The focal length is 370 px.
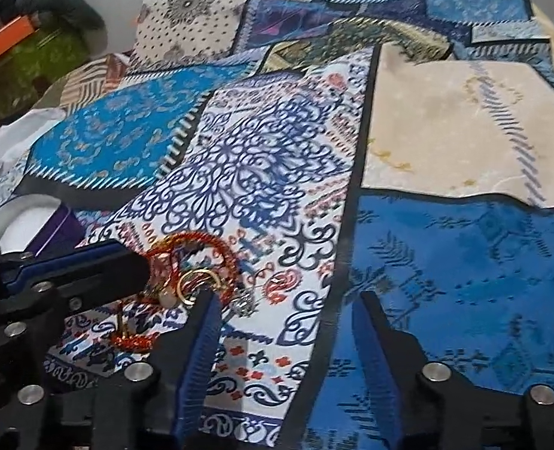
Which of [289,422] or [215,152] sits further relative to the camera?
[215,152]

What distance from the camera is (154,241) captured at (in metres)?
0.19

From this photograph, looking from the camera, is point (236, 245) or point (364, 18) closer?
point (236, 245)

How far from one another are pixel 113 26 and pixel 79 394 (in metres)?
1.90

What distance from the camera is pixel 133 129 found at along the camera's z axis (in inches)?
13.62

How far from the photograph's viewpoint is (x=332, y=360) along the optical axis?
11.8cm

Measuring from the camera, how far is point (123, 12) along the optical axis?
1436 mm

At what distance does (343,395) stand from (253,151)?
0.482ft

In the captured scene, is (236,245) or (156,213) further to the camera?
(156,213)

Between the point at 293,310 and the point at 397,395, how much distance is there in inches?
2.88

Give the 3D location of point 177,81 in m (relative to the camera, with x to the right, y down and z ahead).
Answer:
(-0.128, -0.184, 0.438)

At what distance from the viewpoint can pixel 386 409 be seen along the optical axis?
2.97 inches

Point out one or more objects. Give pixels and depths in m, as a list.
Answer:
- patchwork bedspread [474,246]: 0.145 m

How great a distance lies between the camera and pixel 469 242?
0.480 ft

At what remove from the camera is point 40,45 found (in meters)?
1.26

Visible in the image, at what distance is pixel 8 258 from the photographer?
132 mm

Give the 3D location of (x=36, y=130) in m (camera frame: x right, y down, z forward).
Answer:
(-0.680, -0.258, 0.857)

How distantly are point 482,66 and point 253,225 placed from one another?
0.28 meters
